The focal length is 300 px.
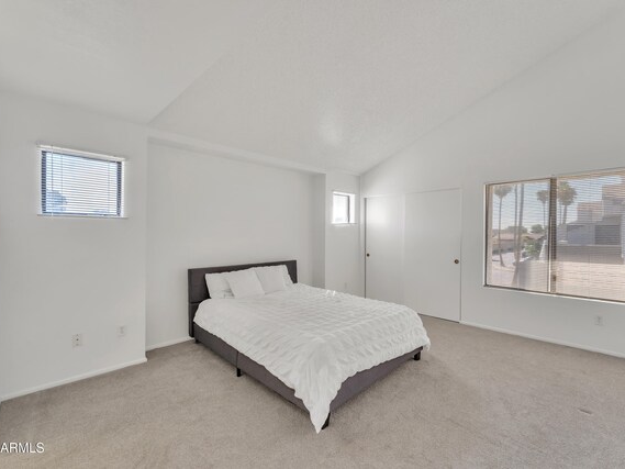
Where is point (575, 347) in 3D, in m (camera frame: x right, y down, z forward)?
(3.10, 1.34, 3.44)

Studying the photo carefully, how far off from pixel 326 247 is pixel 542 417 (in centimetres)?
347

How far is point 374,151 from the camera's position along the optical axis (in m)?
4.93

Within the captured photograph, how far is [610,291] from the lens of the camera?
3335mm

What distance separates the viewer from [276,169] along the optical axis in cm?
471

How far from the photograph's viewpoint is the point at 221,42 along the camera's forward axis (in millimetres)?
2229

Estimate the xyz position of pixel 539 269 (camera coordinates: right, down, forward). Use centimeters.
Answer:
(297, 46, 382)

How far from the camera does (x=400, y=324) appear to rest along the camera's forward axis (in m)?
2.86

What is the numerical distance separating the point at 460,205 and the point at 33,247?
4.98 m

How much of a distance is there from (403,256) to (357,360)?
3106mm

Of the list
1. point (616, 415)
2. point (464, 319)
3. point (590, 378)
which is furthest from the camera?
point (464, 319)

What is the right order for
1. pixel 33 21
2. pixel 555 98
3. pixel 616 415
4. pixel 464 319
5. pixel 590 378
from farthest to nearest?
pixel 464 319, pixel 555 98, pixel 590 378, pixel 616 415, pixel 33 21

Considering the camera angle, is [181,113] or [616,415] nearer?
[616,415]

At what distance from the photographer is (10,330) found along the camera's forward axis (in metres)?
2.45

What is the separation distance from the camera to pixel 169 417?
7.15 ft

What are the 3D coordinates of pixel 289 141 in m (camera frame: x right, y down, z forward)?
(-0.31, -1.27, 4.04)

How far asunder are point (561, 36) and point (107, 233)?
5410 millimetres

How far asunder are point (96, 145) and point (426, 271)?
4.62m

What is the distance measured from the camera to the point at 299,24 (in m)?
2.51

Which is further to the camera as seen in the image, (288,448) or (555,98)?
(555,98)

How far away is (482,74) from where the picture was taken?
3.72 m

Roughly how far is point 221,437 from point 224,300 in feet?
5.61

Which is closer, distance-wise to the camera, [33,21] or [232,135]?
[33,21]
